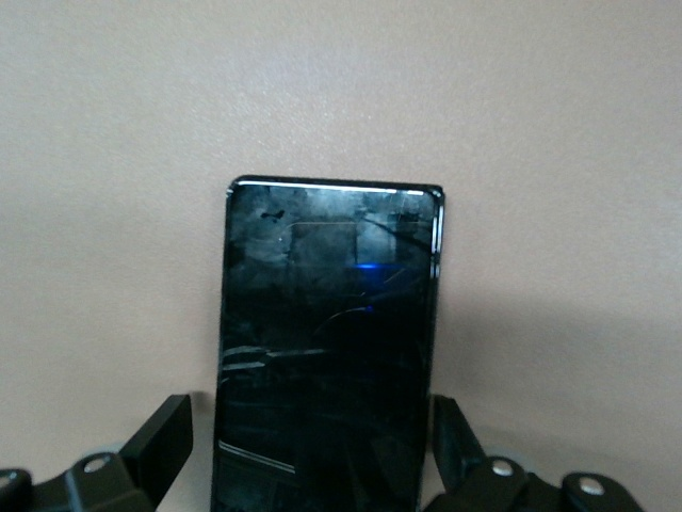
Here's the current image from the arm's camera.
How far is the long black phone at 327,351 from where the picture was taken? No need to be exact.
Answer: 13 cm.
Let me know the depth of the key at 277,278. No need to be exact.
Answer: There isn't a key in this view.
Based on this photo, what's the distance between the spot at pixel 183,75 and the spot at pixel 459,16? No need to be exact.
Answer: 10 cm.
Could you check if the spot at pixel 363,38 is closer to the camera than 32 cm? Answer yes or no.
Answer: Yes.
